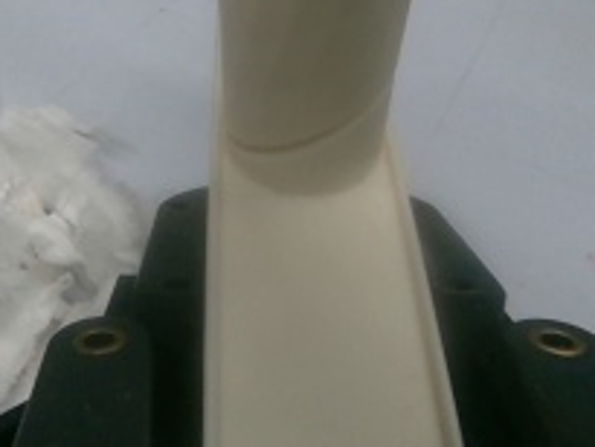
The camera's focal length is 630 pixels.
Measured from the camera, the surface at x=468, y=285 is 88 mm away.
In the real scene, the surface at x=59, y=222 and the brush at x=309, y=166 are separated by 107 mm, point to point.
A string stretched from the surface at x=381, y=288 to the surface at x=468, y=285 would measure 13 mm.
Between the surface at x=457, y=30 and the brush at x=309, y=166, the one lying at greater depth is the surface at x=457, y=30.
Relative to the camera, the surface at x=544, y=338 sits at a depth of 76 mm.
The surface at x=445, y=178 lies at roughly 219 mm from the camera.
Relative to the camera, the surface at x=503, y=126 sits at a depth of 243 mm.
